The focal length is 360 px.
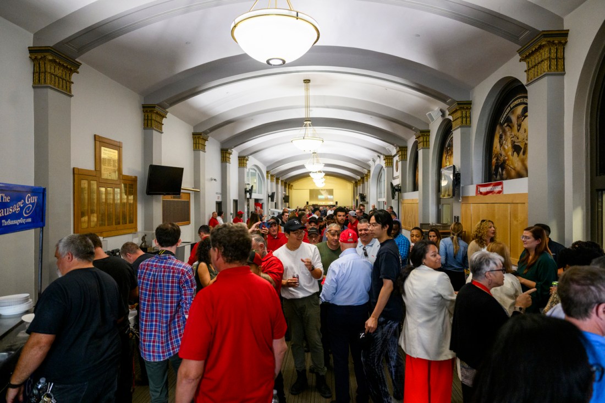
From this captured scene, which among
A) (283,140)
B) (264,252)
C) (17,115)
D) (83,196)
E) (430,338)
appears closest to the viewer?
(430,338)

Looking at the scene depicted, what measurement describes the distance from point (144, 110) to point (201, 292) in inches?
285

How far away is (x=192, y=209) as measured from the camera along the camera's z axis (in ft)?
36.2

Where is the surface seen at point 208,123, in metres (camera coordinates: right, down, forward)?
(-2.83, -2.35, 10.97)

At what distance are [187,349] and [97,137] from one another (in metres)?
5.78

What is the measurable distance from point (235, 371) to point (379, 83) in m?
8.39

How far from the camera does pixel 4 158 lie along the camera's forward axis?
4441 mm

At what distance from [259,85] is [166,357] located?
326 inches

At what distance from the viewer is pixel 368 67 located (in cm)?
750

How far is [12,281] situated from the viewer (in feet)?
15.0

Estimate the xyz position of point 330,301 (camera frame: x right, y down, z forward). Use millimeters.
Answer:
(246, 872, 3156)

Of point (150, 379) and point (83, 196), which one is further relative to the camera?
point (83, 196)

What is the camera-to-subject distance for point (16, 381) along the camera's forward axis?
6.61ft

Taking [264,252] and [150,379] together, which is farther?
[264,252]

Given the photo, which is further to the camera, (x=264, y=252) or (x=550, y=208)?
(x=550, y=208)

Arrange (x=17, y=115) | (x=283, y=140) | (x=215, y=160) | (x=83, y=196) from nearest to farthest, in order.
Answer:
(x=17, y=115) < (x=83, y=196) < (x=215, y=160) < (x=283, y=140)

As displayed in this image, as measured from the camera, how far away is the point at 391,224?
3.19 m

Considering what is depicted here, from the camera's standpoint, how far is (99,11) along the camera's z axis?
4871mm

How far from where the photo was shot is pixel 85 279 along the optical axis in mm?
2234

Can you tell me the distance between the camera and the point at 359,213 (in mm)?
11141

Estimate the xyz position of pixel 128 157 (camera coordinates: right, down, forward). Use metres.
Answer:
(-3.54, -0.89, 7.38)

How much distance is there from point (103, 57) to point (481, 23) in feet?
19.2

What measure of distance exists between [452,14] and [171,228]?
4697mm
